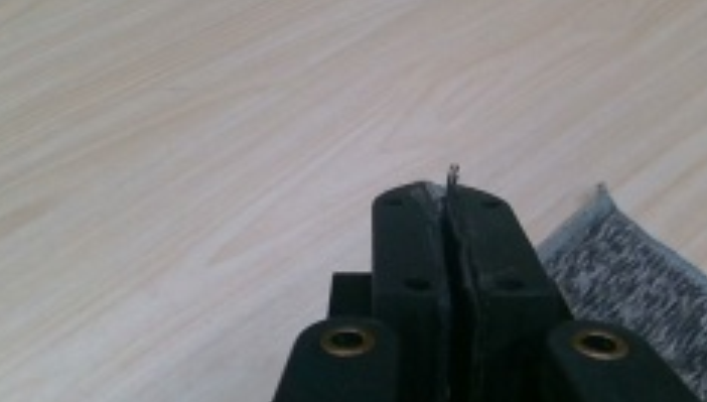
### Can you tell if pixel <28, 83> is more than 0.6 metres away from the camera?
No.

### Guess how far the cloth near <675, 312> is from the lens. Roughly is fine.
0.21 metres.

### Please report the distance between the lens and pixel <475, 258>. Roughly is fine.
0.09 metres.

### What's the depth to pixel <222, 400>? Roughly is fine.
0.20 metres.

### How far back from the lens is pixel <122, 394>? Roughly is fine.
0.21 metres.

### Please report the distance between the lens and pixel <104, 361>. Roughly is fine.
0.21 metres.

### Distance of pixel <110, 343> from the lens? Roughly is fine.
0.21 metres.

